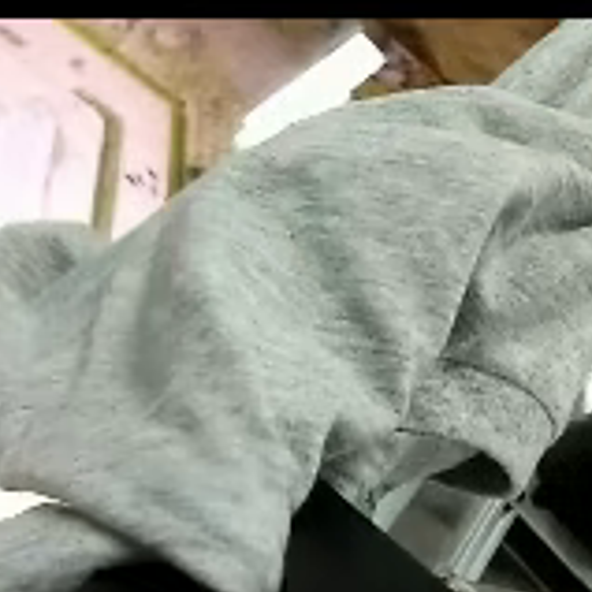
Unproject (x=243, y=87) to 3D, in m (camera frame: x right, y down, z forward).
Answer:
(-0.045, -0.179, 0.778)

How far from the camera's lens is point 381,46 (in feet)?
2.91

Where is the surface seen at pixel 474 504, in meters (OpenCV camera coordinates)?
(0.142, 0.166, 0.711)

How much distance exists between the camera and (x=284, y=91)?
80.0 centimetres

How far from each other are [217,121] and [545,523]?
0.42 meters

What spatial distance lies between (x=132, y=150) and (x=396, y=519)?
0.35m

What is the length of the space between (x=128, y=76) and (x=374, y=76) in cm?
25.4

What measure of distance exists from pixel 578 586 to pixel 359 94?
47.1 centimetres

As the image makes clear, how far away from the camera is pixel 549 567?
0.70 metres

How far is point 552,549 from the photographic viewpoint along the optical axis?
27.82 inches

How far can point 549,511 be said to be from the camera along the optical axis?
718 mm

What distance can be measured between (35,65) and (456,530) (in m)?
0.48

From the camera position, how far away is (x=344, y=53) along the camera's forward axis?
2.817 ft

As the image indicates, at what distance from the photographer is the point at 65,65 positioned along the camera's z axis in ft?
2.29

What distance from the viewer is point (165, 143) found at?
2.334 ft

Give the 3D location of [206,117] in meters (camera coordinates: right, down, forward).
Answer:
(-0.074, -0.147, 0.744)

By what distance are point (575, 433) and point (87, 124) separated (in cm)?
45.2

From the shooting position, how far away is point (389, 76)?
87.5 cm
